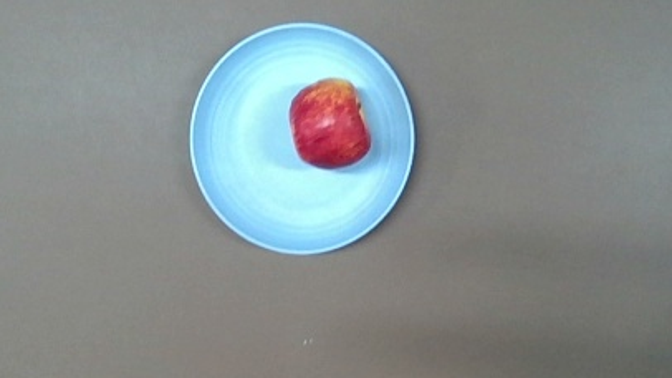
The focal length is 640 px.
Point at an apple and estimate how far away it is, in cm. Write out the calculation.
Pixel: (331, 123)
Edges: (316, 83), (339, 168)
Size in pixels = √((339 - 316)² + (168 - 83)²) = 88 px
Real size ≈ 7.0 cm
Depth = focal length × real size / size in pixels = 640 × 7.0 / 88 = 50.9 cm
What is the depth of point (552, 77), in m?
0.562
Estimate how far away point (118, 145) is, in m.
0.606
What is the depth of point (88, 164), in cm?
61.2
